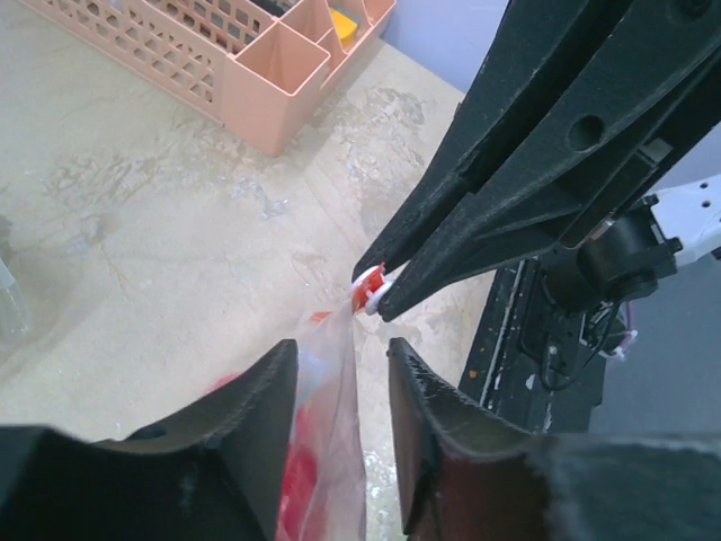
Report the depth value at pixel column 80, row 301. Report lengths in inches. 13.5 inches
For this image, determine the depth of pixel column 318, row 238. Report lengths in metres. 0.446 metres
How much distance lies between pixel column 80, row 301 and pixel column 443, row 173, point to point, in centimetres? 33.0 centimetres
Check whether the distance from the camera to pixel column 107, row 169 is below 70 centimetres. Yes
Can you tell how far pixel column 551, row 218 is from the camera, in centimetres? 15.1 centimetres
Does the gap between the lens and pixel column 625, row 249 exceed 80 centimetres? No
